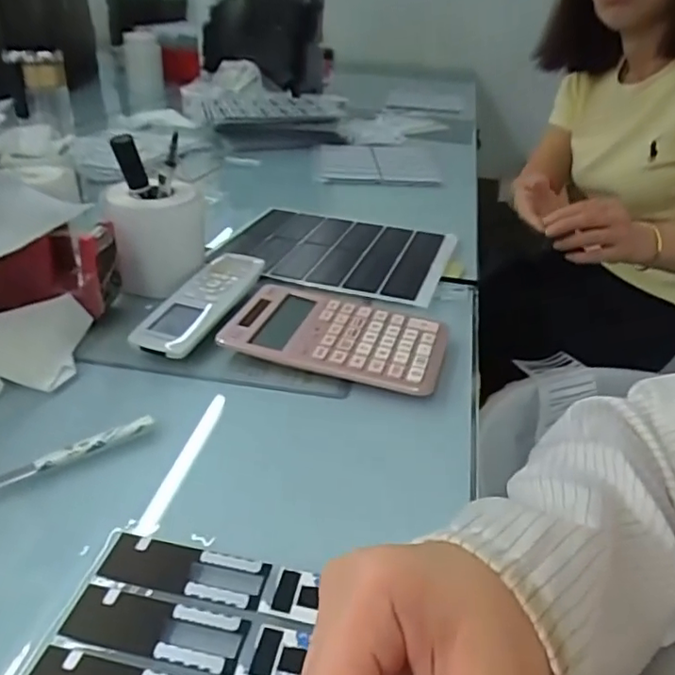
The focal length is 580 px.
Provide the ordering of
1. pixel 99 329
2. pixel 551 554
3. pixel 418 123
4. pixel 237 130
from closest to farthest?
1. pixel 551 554
2. pixel 99 329
3. pixel 237 130
4. pixel 418 123

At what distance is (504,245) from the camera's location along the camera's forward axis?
3.180 feet

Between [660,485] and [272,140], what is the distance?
0.891 metres

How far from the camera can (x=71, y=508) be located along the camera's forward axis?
1.221 feet

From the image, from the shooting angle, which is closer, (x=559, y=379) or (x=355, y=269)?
(x=355, y=269)

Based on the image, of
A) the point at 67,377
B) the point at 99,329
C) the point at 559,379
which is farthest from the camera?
the point at 559,379

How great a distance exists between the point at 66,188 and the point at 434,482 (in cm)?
49.7

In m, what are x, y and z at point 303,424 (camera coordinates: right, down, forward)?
(-0.026, 0.065, 0.432)

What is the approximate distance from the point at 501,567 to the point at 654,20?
86.9 cm

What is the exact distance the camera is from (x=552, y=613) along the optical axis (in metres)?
0.179

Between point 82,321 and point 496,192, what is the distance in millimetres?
2127

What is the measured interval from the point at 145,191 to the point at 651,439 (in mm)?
454

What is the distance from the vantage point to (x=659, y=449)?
32.5 cm

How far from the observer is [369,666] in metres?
0.164

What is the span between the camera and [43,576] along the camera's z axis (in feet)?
1.189

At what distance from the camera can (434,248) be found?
2.241 ft

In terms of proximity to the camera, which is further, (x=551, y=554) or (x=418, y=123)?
(x=418, y=123)

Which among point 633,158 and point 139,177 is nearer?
point 139,177

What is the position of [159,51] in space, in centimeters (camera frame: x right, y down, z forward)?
(-48.7, -78.4, 159.3)

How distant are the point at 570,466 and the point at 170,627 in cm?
21.8

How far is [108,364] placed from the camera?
462 mm

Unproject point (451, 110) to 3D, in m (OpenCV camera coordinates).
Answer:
(0.287, -0.573, 1.467)

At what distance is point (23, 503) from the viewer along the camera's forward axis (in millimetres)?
358
